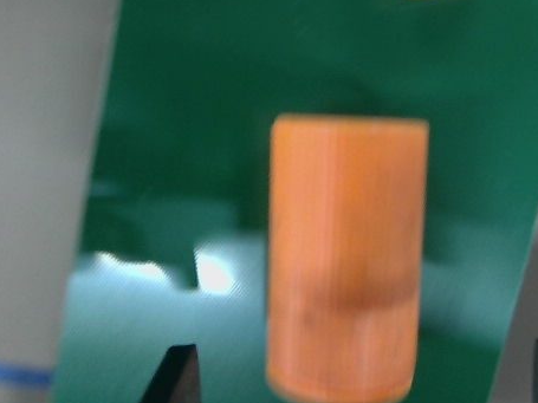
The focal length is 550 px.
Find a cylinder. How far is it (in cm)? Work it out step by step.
Pixel: (348, 174)
Edges: (268, 263), (420, 266)
Size in pixels = √((420 - 268)² + (266 - 263)²) = 152 px
Real size ≈ 4.9 cm
Depth = focal length × real size / size in pixels = 550 × 4.9 / 152 = 17.7 cm
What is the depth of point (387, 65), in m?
0.177
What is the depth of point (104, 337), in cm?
17.9
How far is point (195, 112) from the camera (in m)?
0.172
